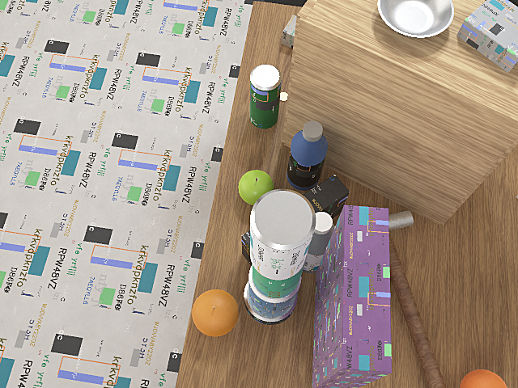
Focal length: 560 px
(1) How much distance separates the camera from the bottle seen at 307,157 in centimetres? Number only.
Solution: 88.5
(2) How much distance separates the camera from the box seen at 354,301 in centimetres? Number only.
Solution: 61.5
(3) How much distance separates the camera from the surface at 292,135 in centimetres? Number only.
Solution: 98.6
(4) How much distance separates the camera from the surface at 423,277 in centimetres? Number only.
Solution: 93.6
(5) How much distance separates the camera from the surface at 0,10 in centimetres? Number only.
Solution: 218.9
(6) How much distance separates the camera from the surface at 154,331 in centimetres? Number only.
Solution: 170.7
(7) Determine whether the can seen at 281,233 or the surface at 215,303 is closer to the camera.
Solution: can seen at 281,233
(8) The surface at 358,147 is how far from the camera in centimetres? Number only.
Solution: 90.4
